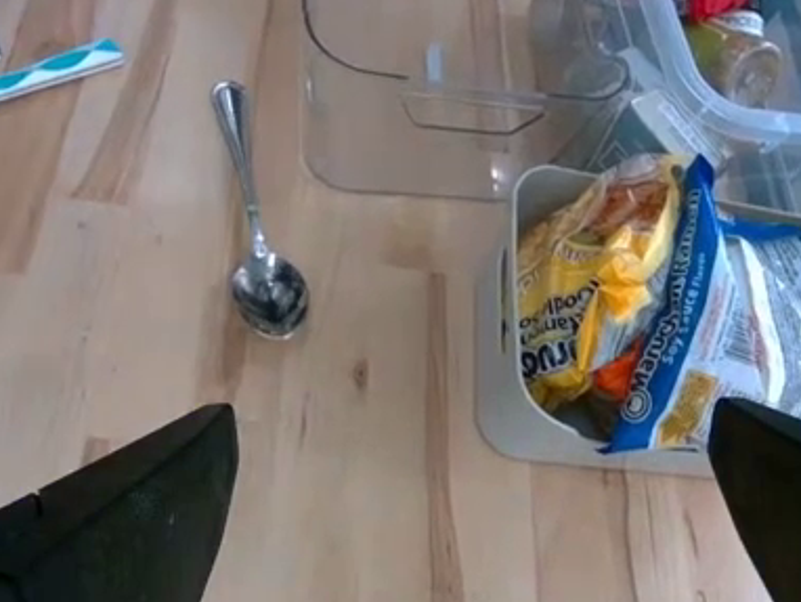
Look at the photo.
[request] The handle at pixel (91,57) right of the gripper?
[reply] No.
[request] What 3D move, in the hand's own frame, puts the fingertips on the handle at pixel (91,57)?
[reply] Left 20.5 cm, then up 6.2 cm, then forward 32.7 cm.
